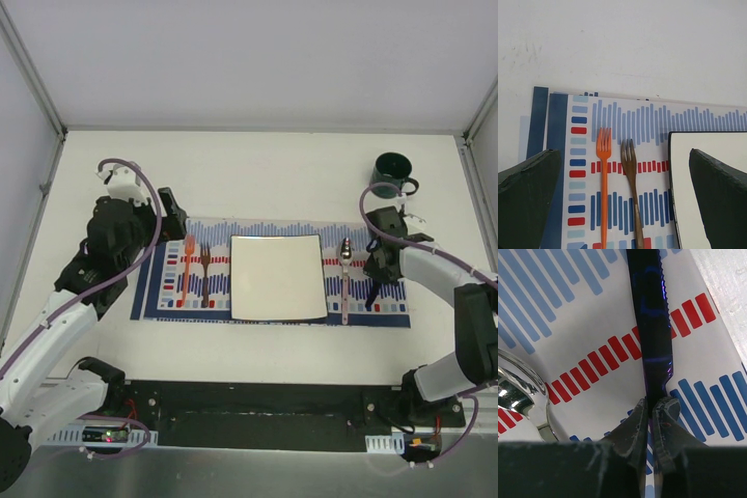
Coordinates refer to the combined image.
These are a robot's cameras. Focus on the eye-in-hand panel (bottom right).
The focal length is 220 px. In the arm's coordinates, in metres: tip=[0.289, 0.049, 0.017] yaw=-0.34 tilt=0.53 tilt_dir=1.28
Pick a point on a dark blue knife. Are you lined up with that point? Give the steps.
Dark blue knife: at (651, 316)
Going straight down, the gripper lands at: (650, 400)
Offset right in the image ~ 0.002 m
Offset up in the image ~ 0.056 m
Image right, in the arm's axes = (cos(yaw), sin(yaw)) = (cos(-0.34), sin(-0.34)) = (0.943, -0.333)
Image up, in the arm's axes = (-sin(yaw), cos(yaw)) = (0.333, 0.943)
Move = offset right * image right + offset up * image up = 0.002 * (0.943, -0.333) + 0.056 * (0.333, 0.943) = (0.021, 0.052) m
New position = tip + move = (0.289, 0.049) + (0.021, 0.052) = (0.310, 0.101) m
Length of the move = sqrt(0.021**2 + 0.052**2) = 0.056 m
Lined up (within 0.02 m)? 0.056 >= 0.02, so no
